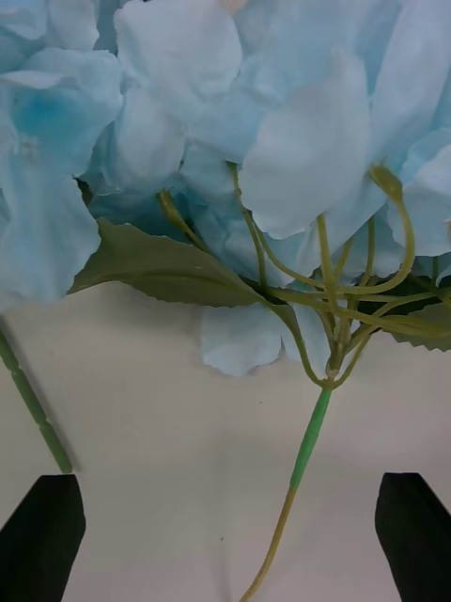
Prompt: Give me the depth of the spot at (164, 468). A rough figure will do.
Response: 20 cm

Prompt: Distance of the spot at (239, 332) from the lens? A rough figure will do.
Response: 17 cm

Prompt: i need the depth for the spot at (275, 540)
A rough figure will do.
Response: 20 cm

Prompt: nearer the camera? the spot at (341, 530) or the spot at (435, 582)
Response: the spot at (435, 582)

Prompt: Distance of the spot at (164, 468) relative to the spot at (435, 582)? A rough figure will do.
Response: 14 cm

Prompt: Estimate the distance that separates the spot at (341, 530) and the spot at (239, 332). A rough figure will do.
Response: 12 cm

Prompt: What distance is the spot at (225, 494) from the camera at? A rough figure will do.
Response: 20 cm

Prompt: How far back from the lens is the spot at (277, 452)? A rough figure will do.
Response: 19 cm

